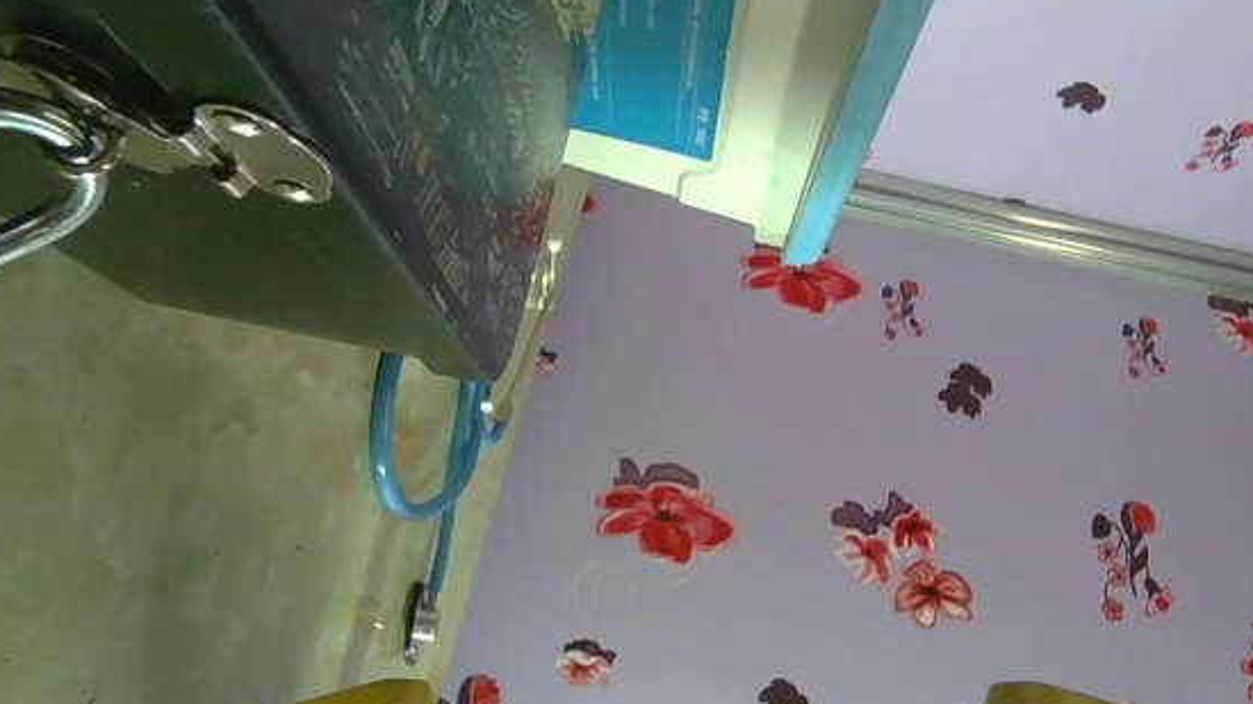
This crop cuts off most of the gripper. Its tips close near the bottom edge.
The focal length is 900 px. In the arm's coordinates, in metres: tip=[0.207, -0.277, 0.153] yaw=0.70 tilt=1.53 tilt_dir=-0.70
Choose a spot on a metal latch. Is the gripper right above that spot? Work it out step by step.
Metal latch: at (46, 94)
Spot straight below the gripper: (214, 576)
Gap right in the picture: about 0.042 m (measured in the arm's xy plane; from this camera angle, the point appears left of the landing spot)
Gap up in the picture: about -0.021 m (measured in the arm's xy plane; from this camera angle, the point appears above the landing spot)
Picture right, in the arm's axes = (cos(yaw), sin(yaw)) = (cos(0.70), sin(0.70)) = (0.765, 0.644)
Picture up, in the arm's axes = (-sin(yaw), cos(yaw)) = (-0.644, 0.765)
Move = gap right * picture right + gap up * picture up = 0.042 * (0.765, 0.644) + (-0.021) * (-0.644, 0.765) = (0.046, 0.011) m
New position = tip + move = (0.207, -0.277) + (0.046, 0.011) = (0.253, -0.266) m
Length of the move = sqrt(0.046^2 + 0.011^2) = 0.047 m
Lined up (within 0.02 m)? 0.047 >= 0.02, so no
